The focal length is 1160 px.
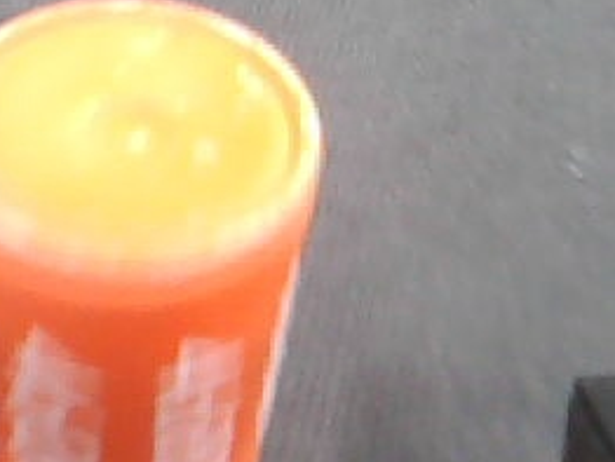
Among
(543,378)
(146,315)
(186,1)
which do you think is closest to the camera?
(146,315)

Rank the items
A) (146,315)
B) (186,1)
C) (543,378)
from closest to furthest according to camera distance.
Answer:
1. (146,315)
2. (543,378)
3. (186,1)

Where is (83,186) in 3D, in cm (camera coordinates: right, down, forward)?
(-2.1, -0.4, 10.8)

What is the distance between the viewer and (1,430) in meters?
0.127

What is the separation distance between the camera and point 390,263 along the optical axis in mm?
214

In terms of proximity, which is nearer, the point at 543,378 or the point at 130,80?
the point at 130,80

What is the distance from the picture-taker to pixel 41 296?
107 millimetres

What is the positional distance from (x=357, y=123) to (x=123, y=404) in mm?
128

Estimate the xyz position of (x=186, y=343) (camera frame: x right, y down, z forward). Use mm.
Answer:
(-12, 11, 114)

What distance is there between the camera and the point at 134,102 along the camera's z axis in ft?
0.382

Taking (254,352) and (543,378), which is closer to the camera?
(254,352)

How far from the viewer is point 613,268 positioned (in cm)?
22.4

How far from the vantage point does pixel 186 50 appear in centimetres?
12.3

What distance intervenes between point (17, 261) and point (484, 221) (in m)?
0.134

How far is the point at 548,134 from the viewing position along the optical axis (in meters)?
0.245

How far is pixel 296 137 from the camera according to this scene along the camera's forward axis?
120 millimetres

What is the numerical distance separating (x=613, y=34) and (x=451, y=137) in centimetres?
5.8

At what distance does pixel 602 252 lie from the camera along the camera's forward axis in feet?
0.740

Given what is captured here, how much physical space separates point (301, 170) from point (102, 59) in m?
0.024

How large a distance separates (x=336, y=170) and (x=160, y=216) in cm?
12.3

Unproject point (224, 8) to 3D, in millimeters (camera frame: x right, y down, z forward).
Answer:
(-18, -49, 254)
